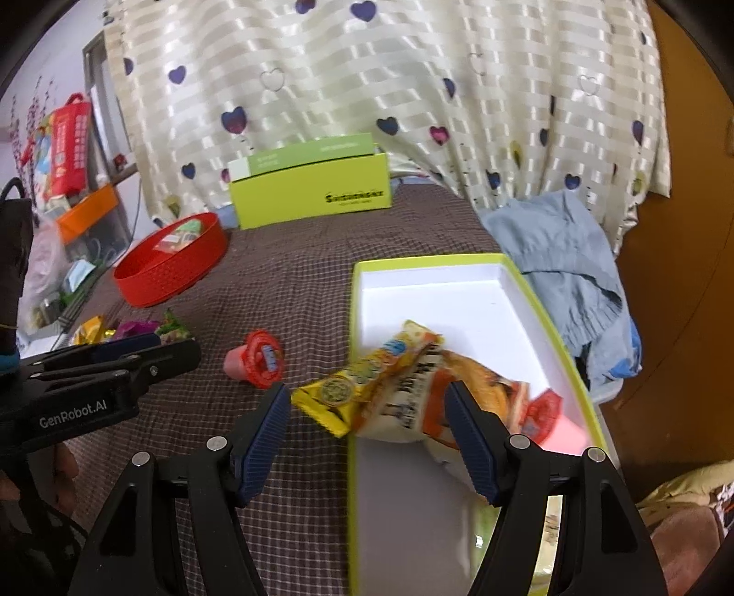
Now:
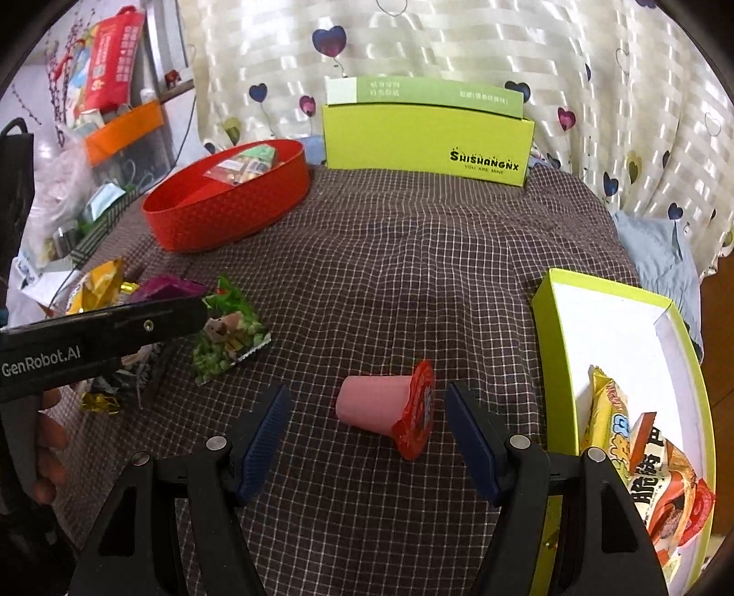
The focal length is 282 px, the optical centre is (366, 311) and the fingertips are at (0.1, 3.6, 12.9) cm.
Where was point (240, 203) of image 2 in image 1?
[180, 265]
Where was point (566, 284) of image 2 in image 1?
[379, 270]
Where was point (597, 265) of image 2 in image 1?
[435, 250]
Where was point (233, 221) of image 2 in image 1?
[176, 279]
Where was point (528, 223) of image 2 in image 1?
[375, 236]
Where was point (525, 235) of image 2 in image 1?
[366, 246]
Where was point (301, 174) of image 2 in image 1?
[219, 237]
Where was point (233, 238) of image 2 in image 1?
[177, 291]
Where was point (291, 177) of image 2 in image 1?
[212, 241]
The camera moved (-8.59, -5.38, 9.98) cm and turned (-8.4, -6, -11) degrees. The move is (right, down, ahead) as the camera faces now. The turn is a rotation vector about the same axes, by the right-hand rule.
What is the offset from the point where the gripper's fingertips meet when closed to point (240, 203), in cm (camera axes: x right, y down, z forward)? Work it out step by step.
In image 1: (180, 265)
Lens distortion: too large to triangulate
Depth ≈ 22.7 cm
Right of the camera ≈ -11.5 cm
Down from the camera ≈ -9.9 cm
From the fingertips = (right, down, depth) - fingertips = (-11.5, -9.9, 22.7) - (0.1, 3.6, 12.9) = (-11.6, -13.5, 9.8) cm
If I closed now, would that point be between the fingertips? no
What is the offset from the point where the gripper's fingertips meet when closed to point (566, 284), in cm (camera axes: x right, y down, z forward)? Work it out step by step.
In image 1: (379, 270)
Lens distortion: too large to triangulate
Depth ≈ 15.5 cm
Right of the camera ≈ 13.5 cm
Down from the camera ≈ -1.8 cm
From the fingertips = (right, down, depth) - fingertips = (13.5, -1.8, 15.5) - (0.1, 3.6, 12.9) = (13.4, -5.4, 2.6) cm
If I closed now, would that point be between the fingertips? no
